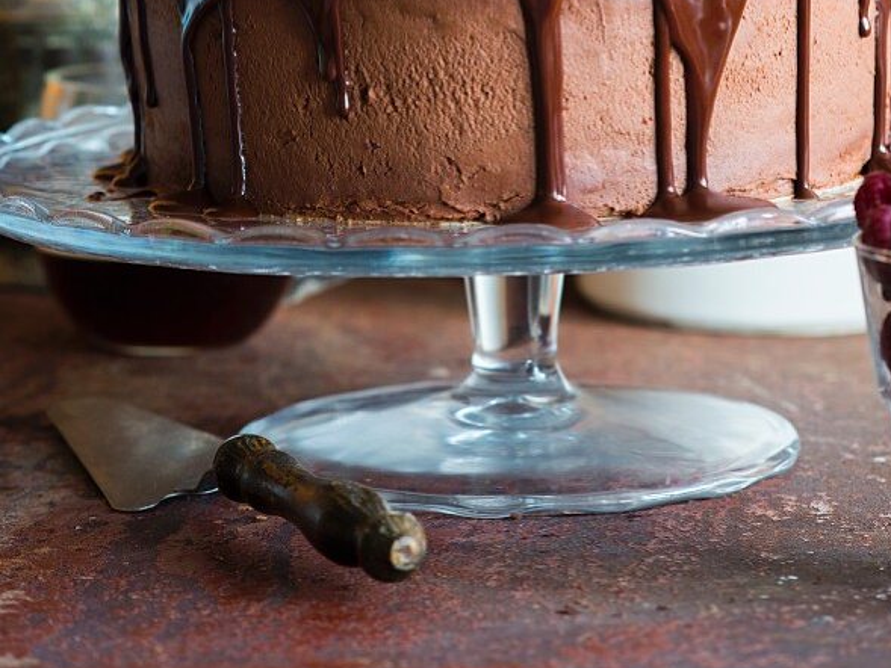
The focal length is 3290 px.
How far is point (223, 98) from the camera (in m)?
0.881
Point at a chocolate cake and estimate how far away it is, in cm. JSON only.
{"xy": [512, 37], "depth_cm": 85.5}
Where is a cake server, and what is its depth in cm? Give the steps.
Pixel: (236, 475)
Edge pixels: (47, 414), (427, 547)
Span in pixels = √((427 - 47)² + (547 - 414)²) = 403 px
True span ≈ 10.6 cm
Distance from the camera = focal length × true span / span in pixels = 3290 × 10.6 / 403 = 86.5 cm
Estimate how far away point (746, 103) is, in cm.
87.6
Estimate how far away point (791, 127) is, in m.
0.886
